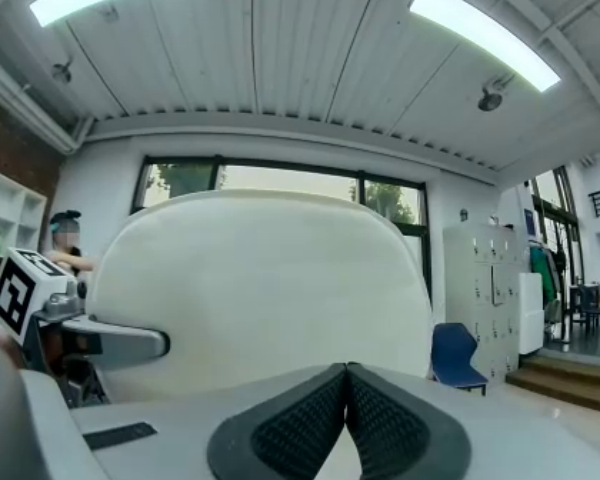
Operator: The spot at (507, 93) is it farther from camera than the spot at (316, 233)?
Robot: Yes
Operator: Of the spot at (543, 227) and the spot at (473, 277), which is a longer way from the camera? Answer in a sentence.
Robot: As for the spot at (543, 227) and the spot at (473, 277), the farther away is the spot at (543, 227).
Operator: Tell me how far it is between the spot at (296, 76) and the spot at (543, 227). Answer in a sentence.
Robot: The estimated distance from the spot at (543, 227) to the spot at (296, 76) is 5.27 m.
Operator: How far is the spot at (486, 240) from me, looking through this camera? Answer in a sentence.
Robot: The camera is separated from the spot at (486, 240) by 1.75 m.
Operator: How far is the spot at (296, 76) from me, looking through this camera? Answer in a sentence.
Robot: The camera's distance to the spot at (296, 76) comes out to 1.66 m.
